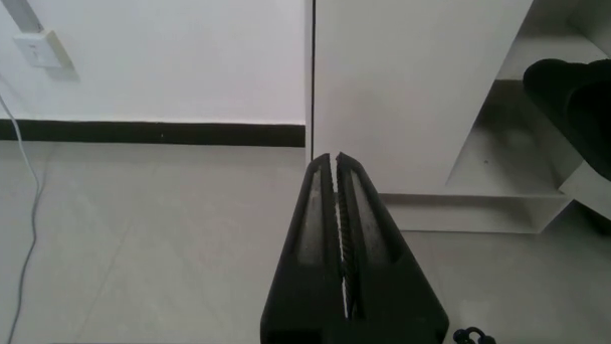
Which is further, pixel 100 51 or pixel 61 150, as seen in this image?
pixel 61 150

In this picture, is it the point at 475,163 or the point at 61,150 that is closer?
the point at 475,163

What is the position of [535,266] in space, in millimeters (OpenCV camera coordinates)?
(455, 186, 637)

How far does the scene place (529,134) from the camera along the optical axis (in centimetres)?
64.9

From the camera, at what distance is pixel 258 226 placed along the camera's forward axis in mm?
678

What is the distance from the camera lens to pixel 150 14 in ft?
2.008

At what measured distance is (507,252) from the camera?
0.656 meters

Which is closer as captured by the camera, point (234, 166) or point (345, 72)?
point (345, 72)

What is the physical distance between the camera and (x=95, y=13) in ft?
2.016

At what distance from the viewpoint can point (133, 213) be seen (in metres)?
0.699

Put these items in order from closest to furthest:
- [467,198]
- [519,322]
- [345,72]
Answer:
[345,72] → [519,322] → [467,198]

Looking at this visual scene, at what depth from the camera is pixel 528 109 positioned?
671 mm

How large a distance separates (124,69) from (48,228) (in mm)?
369

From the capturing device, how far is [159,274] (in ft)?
2.024

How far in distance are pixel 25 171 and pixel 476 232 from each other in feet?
3.410

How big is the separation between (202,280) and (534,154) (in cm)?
67.5

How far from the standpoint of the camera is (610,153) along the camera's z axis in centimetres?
31.9

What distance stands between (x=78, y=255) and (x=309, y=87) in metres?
0.574

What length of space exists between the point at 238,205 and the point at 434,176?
0.401 metres

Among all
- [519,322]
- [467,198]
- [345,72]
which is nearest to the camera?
[345,72]

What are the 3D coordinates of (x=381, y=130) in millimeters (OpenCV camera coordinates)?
(108, -60, 471)

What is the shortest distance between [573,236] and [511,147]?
251 mm

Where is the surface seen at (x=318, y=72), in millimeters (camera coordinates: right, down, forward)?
(15, -122, 405)
